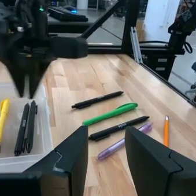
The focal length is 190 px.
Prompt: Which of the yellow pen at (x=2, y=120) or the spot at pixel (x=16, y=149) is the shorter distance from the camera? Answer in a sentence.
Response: The spot at pixel (x=16, y=149) is closer.

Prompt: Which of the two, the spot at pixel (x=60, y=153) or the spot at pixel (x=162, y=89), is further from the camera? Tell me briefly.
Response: The spot at pixel (x=162, y=89).

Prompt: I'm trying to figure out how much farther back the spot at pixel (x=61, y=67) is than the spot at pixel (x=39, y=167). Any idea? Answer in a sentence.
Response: My estimate is 21.0in.

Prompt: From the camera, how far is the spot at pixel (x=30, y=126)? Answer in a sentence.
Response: The camera is 12.1in from the spot at pixel (x=30, y=126).

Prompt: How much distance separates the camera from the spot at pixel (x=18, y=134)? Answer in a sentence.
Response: That's 11.5in.

